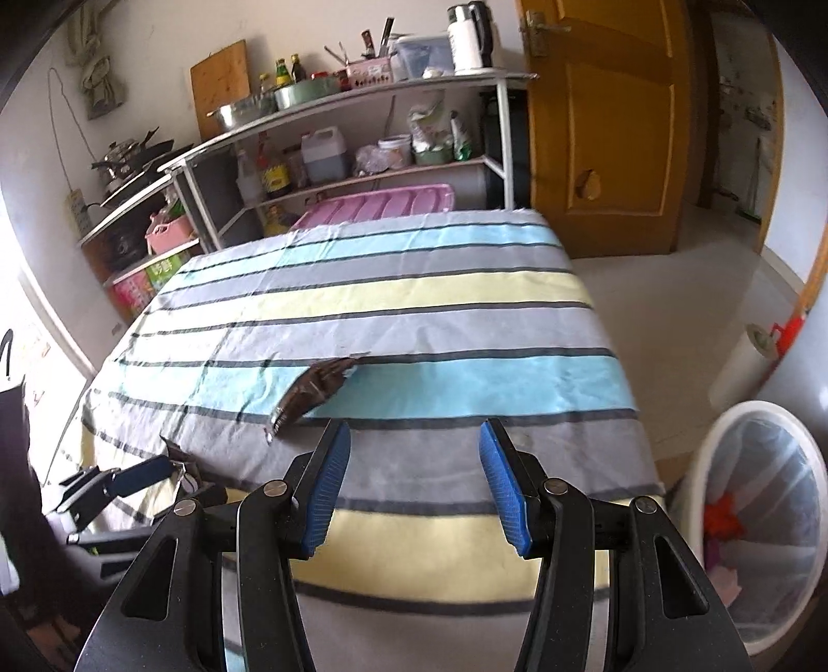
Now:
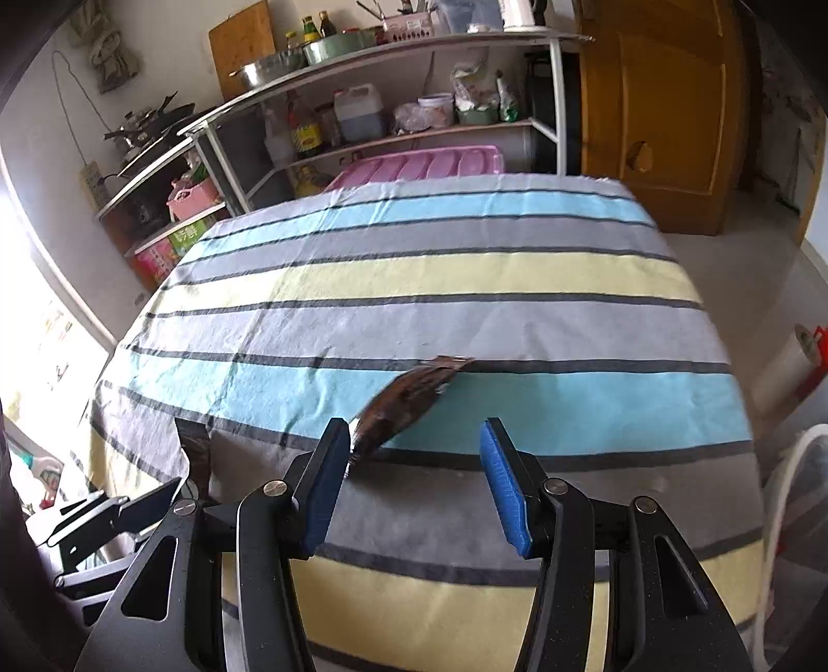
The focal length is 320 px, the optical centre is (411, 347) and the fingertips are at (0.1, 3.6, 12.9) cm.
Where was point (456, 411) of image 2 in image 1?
[360, 389]
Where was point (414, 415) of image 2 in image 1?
[327, 393]
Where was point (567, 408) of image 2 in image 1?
[441, 385]
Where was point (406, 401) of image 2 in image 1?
[319, 382]
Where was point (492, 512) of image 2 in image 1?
[379, 457]
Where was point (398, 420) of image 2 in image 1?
[315, 396]
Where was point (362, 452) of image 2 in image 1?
[285, 419]
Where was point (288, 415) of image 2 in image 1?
[243, 400]
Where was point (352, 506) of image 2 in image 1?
[282, 457]
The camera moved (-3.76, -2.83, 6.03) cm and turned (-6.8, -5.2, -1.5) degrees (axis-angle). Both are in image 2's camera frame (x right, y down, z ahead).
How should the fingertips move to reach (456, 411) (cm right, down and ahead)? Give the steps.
In image 1: (360, 389)
Lens distortion: small
Without the rotation = (360, 389) rotated by (6.8, 5.2, 1.5) degrees = (389, 350)
Parallax in x = 389 - 456 = -67 px
Pixels from centre = 389 - 411 = -22 px
Depth = (focal length * move right - pixels from centre * move ahead) / parallax = (320 * (-3.76) - (-22) * 6.03) / (-67) = (-1203.2 - (-132.66)) / (-67) = -1070.54 / (-67) = 16.0 cm
Right of the camera = (x - centre x) * depth / focal length = (456 - 411) * 16.0 / 320 = 2.2 cm
Down from the camera = (y - centre y) * depth / focal length = (411 - 347) * 16.0 / 320 = 3.2 cm
From the fingertips = (right, down, depth) - fingertips = (2.2, 3.2, 16.0) - (0.1, 3.6, 12.9) = (2.1, -0.4, 3.1) cm
Between the fingers? no
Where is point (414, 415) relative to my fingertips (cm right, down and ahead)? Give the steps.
In image 1: (327, 393)
Lens distortion: small
Without the rotation = (327, 393) rotated by (6.8, 5.2, 1.5) degrees = (357, 352)
Parallax in y = 352 - 415 = -63 px
Pixels from centre = 352 - 347 = 5 px
Depth = (focal length * move down - pixels from centre * move ahead) / parallax = (320 * (-2.83) - 5 * 6.03) / (-63) = (-905.6 - 30.15) / (-63) = -935.75 / (-63) = 14.9 cm
Right of the camera = (x - centre x) * depth / focal length = (414 - 411) * 14.9 / 320 = 0.1 cm
Down from the camera = (y - centre y) * depth / focal length = (415 - 347) * 14.9 / 320 = 3.2 cm
From the fingertips = (right, down, depth) - fingertips = (0.1, 3.2, 14.9) - (0.1, 3.6, 12.9) = (0.0, -0.4, 2.0) cm
Between the fingers? no
